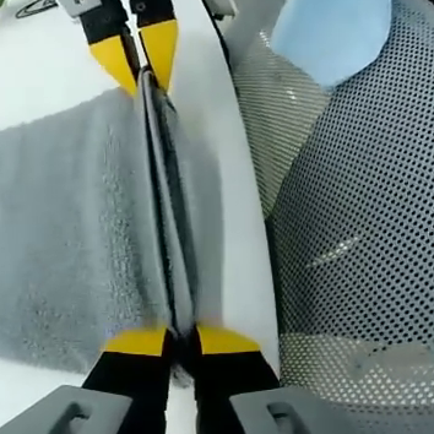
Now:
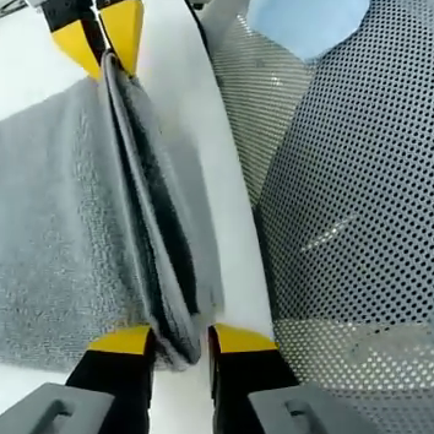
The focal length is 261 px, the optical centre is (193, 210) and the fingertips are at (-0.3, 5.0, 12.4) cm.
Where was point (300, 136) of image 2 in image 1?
[314, 154]
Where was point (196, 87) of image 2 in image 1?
[217, 100]
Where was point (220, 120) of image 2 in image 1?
[238, 135]
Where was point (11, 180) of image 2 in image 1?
[35, 184]
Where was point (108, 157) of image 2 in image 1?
[136, 171]
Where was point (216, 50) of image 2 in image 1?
[236, 64]
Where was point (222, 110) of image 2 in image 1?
[240, 124]
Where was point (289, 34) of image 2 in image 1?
[312, 62]
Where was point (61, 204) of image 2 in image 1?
[84, 212]
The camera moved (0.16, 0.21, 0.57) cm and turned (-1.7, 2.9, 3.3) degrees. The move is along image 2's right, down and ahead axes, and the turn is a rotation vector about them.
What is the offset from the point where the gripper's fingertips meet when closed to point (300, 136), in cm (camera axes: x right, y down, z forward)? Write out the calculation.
In image 1: (314, 154)
Lens distortion: too large to triangulate
Estimated depth: about 14.9 cm
Right of the camera: about 6.7 cm
Down from the camera: about -4.6 cm
From the fingertips = (right, down, depth) - fingertips = (6.7, -4.6, 14.9) - (-0.3, 5.0, 12.4) = (7.0, -9.6, 2.5) cm
Between the fingers? no
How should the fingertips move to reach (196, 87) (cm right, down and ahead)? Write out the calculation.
In image 1: (217, 100)
Lens distortion: too large to triangulate
Estimated depth: about 19.9 cm
Right of the camera: about 0.2 cm
Down from the camera: about -10.1 cm
From the fingertips = (right, down, depth) - fingertips = (0.2, -10.1, 19.9) - (-0.3, 5.0, 12.4) = (0.5, -15.1, 7.5) cm
Between the fingers? no
